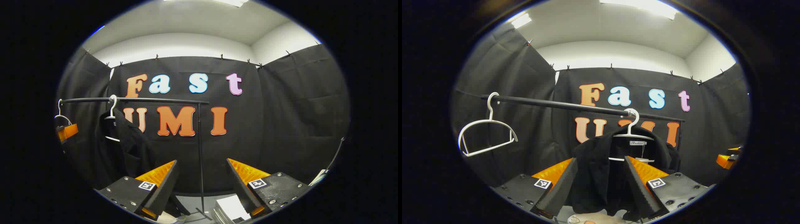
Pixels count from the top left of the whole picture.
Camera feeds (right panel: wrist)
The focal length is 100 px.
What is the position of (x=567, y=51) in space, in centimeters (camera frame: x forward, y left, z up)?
(162.0, 71.3, 147.9)

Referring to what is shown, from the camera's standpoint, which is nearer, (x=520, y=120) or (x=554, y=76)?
(x=520, y=120)

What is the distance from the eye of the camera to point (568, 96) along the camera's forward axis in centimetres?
121.8

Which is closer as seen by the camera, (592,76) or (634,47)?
(592,76)

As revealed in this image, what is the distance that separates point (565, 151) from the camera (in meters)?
1.089

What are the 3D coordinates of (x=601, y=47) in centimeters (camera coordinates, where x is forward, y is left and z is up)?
(161.4, -0.5, 152.0)

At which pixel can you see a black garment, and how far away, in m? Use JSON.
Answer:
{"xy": [601, 174], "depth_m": 0.274}

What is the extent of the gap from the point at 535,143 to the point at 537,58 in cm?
103.5

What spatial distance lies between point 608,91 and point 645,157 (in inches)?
37.90

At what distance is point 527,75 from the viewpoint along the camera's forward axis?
0.689m

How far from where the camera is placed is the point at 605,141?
0.299 metres

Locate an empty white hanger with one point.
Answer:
(485, 133)

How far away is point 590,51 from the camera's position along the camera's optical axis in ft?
5.114

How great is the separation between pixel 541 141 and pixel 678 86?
1.834 meters

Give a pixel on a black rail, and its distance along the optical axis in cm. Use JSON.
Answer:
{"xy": [551, 104], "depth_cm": 24.1}

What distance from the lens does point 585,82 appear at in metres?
1.225

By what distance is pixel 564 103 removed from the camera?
0.255m

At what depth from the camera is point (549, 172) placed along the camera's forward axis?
87mm

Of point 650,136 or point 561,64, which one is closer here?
point 650,136

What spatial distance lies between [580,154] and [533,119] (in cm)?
78.6
